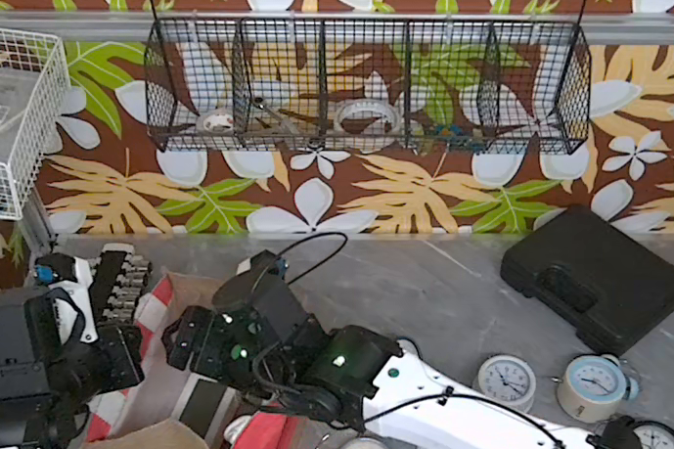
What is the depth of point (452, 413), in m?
0.574
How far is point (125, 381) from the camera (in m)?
0.714
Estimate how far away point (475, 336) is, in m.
1.107
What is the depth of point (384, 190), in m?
1.187
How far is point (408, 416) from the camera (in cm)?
56.5
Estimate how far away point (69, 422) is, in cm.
60.0
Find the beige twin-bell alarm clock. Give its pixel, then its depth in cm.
(601, 381), 100.0 cm
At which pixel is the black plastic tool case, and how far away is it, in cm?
(610, 287), 109.1 cm
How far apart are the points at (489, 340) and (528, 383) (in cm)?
12.2
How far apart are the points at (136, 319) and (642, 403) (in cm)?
69.8
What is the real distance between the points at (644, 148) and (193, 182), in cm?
72.2
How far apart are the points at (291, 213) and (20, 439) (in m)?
0.759
